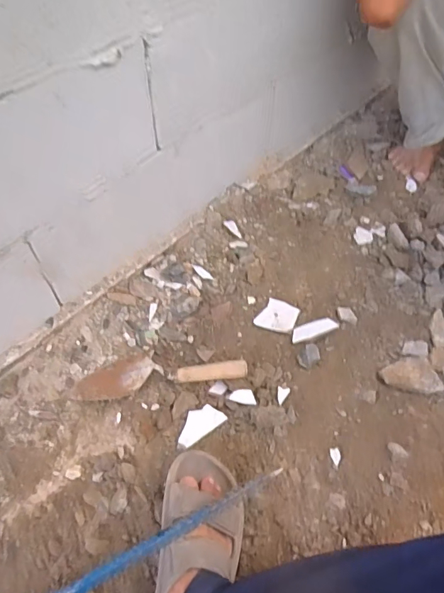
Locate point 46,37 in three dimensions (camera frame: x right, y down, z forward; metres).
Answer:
(-0.212, -0.312, 0.543)

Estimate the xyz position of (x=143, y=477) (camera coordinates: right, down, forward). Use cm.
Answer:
(-12.2, 27.9, 69.5)

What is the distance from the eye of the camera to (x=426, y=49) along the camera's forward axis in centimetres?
88.5

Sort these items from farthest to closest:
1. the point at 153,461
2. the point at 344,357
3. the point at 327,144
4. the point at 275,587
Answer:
the point at 327,144 > the point at 344,357 > the point at 153,461 > the point at 275,587

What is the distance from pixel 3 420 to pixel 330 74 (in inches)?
40.10

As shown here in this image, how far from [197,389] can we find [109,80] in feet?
1.62

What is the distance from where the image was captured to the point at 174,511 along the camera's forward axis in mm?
609

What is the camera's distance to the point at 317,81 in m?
1.05

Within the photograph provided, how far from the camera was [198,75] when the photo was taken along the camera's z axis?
760mm

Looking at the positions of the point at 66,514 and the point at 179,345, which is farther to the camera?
the point at 179,345

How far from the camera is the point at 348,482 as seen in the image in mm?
701

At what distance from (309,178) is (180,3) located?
1.703 feet

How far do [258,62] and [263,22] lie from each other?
2.60 inches

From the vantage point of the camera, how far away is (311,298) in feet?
2.92

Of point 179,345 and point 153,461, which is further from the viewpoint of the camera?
point 179,345

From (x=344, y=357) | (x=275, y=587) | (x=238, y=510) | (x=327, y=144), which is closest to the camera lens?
(x=275, y=587)

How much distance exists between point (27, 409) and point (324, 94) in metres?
0.96

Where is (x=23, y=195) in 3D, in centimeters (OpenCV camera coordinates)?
(-28.0, -14.3, 63.6)

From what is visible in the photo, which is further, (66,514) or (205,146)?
(205,146)

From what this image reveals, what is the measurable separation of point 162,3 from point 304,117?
1.772 ft

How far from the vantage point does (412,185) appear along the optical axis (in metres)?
1.05

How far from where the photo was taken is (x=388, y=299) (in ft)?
2.90

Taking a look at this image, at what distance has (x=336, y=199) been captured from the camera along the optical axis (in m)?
1.04
